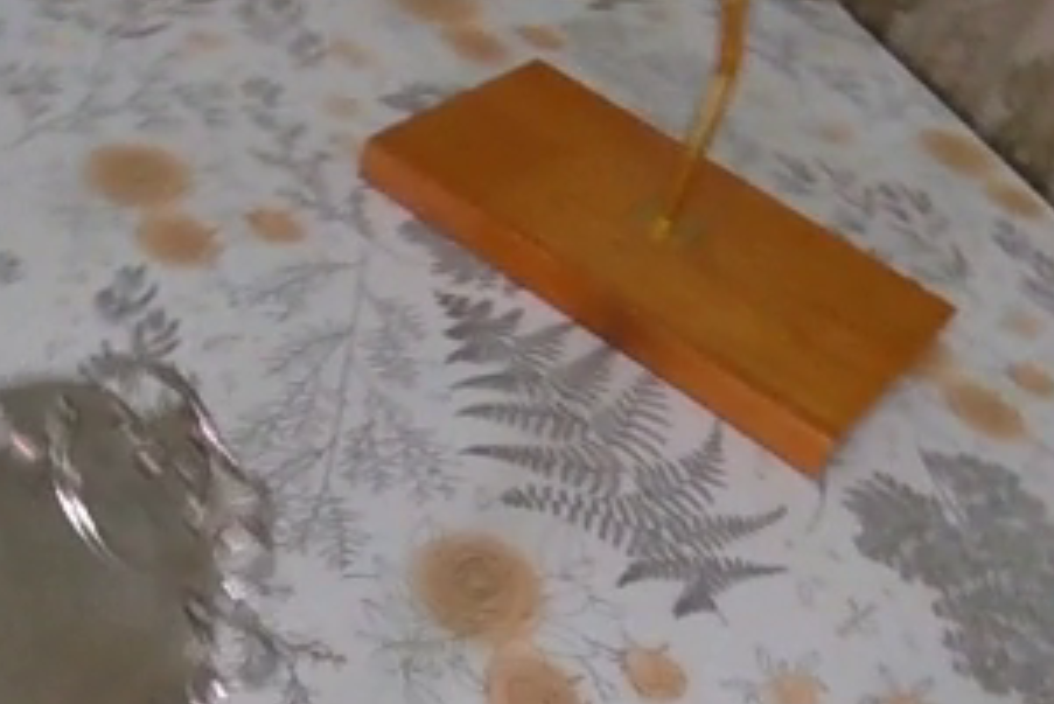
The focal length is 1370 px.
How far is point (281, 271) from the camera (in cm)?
48.9
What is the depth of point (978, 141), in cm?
68.6
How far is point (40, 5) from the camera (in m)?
0.579
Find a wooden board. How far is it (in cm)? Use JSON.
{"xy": [761, 309], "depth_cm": 50.7}
